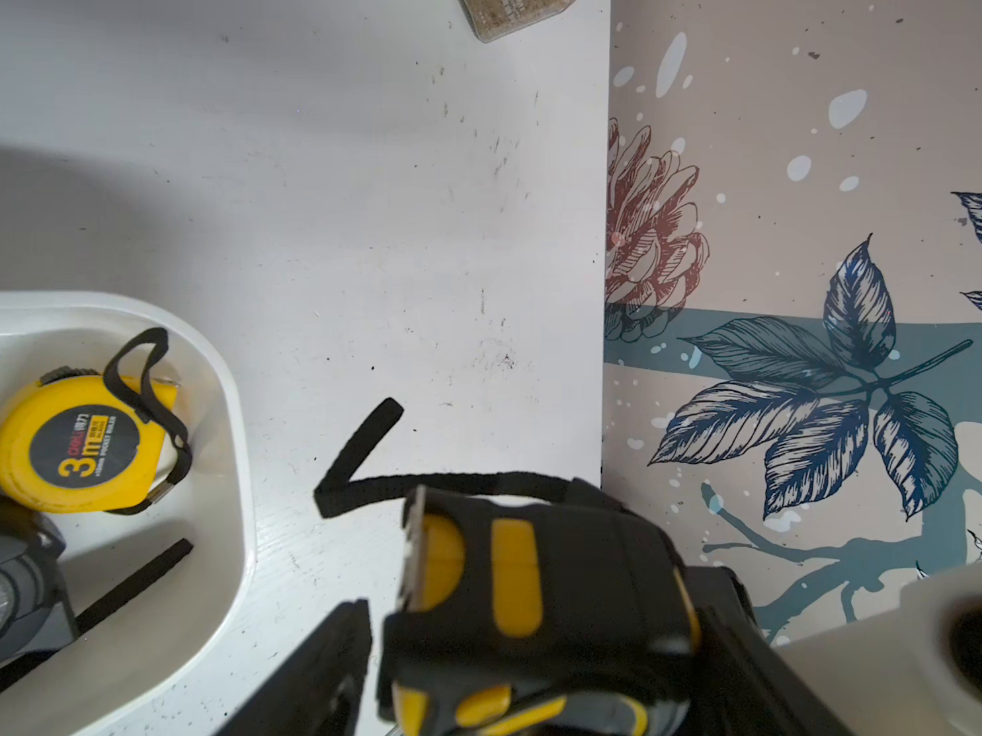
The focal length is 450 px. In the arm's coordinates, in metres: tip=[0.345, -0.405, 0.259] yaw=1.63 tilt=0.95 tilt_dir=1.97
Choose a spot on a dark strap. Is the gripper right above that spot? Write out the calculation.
Dark strap: pixel (146, 405)
Going straight down, the gripper lands at: (217, 437)
Gap right in the image ≈ -0.018 m
Gap up in the image ≈ 0.014 m
Image right, in the arm's axes = (cos(yaw), sin(yaw)) = (cos(1.63), sin(1.63)) = (-0.059, 0.998)
Image up, in the arm's axes = (-sin(yaw), cos(yaw)) = (-0.998, -0.059)
Move = gap right × image right + gap up × image up = -0.018 × (-0.059, 0.998) + 0.014 × (-0.998, -0.059) = (-0.013, -0.019) m
Target = tip + move = (0.345, -0.405) + (-0.013, -0.019) = (0.332, -0.424) m
Distance to move = √((-0.013)² + (-0.019)²) = 0.023 m
Lined up (within 0.02 m)? 0.023 ≥ 0.02, so no
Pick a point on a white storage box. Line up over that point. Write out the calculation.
White storage box: pixel (62, 331)
Going straight down, the gripper lands at: (217, 437)
Gap right in the image ≈ -0.036 m
Gap up in the image ≈ 0.045 m
Image right, in the arm's axes = (cos(yaw), sin(yaw)) = (cos(1.63), sin(1.63)) = (-0.059, 0.998)
Image up, in the arm's axes = (-sin(yaw), cos(yaw)) = (-0.998, -0.059)
Move = gap right × image right + gap up × image up = -0.036 × (-0.059, 0.998) + 0.045 × (-0.998, -0.059) = (-0.043, -0.039) m
Target = tip + move = (0.345, -0.405) + (-0.043, -0.039) = (0.302, -0.444) m
Distance to move = √((-0.043)² + (-0.039)²) = 0.058 m
Lined up before the move (within 0.02 m)? 0.058 ≥ 0.02, so no
